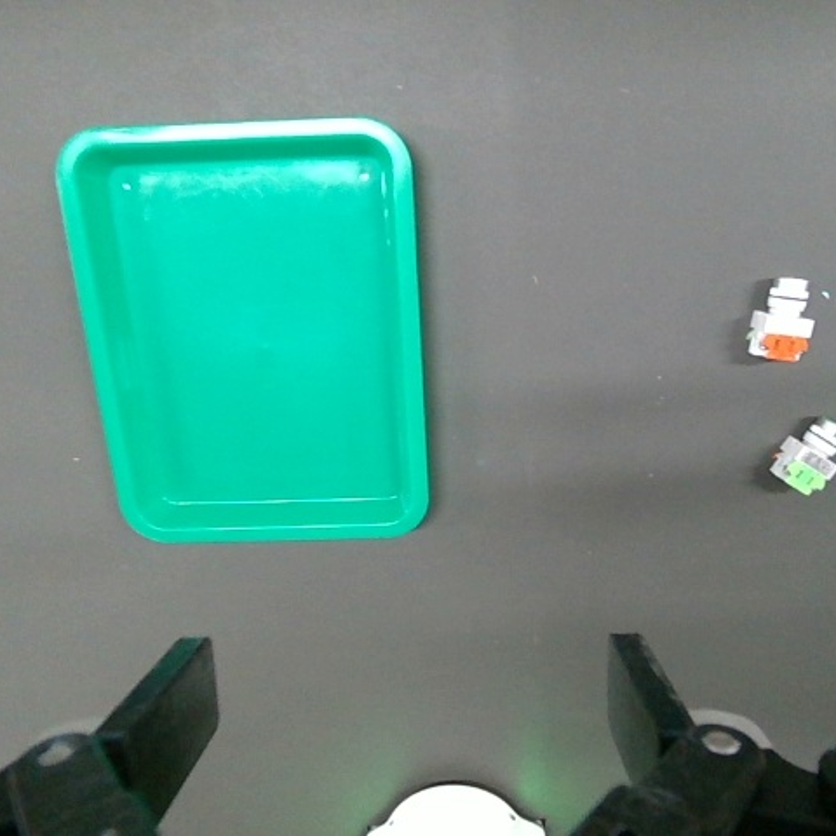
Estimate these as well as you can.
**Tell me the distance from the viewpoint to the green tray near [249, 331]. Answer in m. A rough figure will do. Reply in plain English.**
I'd say 0.55 m.

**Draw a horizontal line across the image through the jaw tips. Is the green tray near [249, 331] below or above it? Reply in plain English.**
The green tray near [249, 331] appears above the jaw tips in the image.

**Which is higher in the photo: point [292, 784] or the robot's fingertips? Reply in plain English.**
The robot's fingertips are higher in the photo.

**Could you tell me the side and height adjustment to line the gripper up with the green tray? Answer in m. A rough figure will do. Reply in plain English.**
It needs 0.16 m to the left and 0.10 m up.

